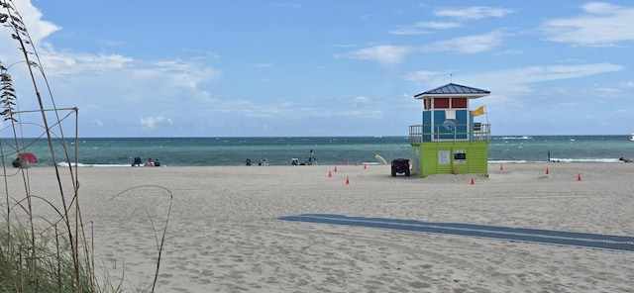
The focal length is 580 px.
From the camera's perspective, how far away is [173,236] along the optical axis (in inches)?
377

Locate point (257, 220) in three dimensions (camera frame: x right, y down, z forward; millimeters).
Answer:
(-1204, 1482, 11688)

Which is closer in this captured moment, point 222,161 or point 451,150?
point 451,150

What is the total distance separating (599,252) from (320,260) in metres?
3.98

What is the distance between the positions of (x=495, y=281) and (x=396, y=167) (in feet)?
64.8

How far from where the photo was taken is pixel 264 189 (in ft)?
63.8

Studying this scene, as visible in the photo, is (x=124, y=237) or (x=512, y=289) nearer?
(x=512, y=289)

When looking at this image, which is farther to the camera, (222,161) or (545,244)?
(222,161)

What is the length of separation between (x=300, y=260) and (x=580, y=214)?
747 cm

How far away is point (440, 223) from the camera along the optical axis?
11188mm

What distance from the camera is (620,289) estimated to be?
250 inches

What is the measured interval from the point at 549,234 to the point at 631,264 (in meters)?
2.39

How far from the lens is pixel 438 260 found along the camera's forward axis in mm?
7668

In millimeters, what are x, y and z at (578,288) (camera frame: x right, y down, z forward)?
(2837, 1545, 6324)

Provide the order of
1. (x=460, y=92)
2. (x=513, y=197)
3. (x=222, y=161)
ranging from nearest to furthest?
(x=513, y=197) → (x=460, y=92) → (x=222, y=161)

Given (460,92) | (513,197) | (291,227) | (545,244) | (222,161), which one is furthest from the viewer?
(222,161)

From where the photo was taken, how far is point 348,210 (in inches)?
530

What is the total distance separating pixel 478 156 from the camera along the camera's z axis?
2459cm

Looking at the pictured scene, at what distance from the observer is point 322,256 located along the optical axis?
25.8ft

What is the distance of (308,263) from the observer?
24.3 feet

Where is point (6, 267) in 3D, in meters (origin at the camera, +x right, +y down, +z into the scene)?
(-2.29, 0.89, 4.28)

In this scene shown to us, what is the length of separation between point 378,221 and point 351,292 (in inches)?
210

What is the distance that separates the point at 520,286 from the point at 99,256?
5.12 metres
